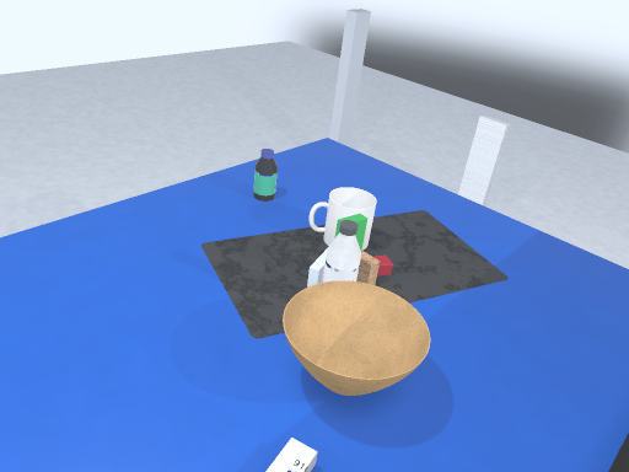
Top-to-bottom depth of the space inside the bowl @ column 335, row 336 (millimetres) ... 93
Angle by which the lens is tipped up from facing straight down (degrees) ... 59
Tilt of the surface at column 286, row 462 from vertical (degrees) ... 90
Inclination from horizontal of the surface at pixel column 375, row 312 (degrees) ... 59
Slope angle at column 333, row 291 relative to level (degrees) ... 67
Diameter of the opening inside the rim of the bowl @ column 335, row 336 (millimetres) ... 213
